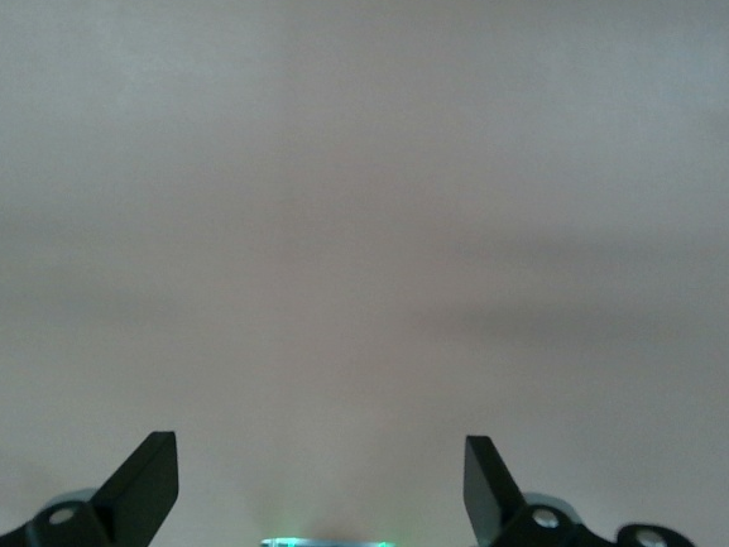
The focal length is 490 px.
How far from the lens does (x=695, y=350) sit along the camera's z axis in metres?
0.636

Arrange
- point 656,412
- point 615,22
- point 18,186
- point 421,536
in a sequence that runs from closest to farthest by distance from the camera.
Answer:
point 615,22
point 18,186
point 656,412
point 421,536

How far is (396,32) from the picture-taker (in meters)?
0.516

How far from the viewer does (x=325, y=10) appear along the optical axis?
50.9 centimetres

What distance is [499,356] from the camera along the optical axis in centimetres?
63.3

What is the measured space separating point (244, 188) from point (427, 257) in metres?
0.230

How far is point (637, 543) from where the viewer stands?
95 millimetres

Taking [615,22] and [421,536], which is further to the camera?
[421,536]

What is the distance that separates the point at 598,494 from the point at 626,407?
143 millimetres

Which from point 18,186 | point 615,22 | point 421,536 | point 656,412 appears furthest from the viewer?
point 421,536

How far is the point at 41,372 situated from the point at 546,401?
0.665 metres

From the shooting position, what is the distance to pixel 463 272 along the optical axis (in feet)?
1.962

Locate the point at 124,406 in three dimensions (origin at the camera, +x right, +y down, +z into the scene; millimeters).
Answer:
(-320, 177, 646)

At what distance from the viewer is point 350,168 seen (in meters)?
0.558

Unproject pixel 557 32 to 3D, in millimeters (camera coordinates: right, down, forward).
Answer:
(208, -259, 519)

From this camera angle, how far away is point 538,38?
0.521 metres

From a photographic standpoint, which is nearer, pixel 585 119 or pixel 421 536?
pixel 585 119

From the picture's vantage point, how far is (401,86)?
53.3 centimetres

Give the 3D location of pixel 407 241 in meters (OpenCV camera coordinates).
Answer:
(0.051, -0.038, 0.585)

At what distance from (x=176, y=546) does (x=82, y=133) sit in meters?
0.589

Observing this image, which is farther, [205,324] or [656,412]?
[656,412]

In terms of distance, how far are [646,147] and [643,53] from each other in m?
0.101

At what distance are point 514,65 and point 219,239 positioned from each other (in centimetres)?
38.8
